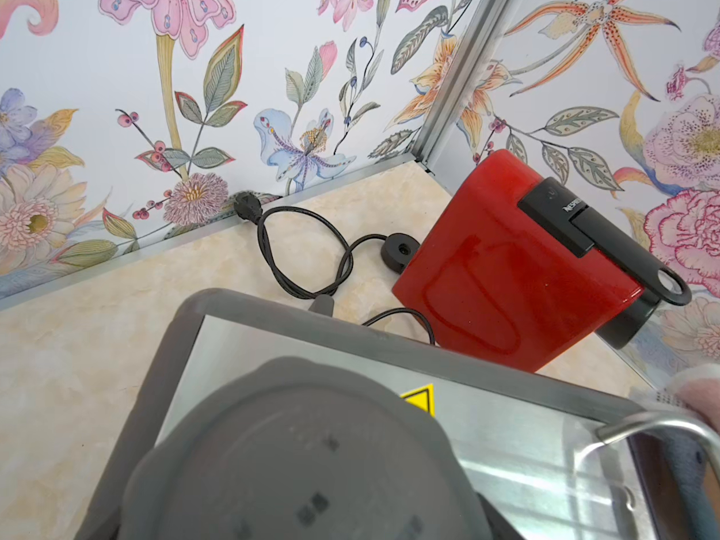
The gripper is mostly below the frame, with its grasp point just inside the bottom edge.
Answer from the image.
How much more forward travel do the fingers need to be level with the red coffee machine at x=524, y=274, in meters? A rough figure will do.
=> 0.29m
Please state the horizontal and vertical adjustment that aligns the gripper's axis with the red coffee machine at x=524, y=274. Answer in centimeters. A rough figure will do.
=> 22cm right; 7cm down
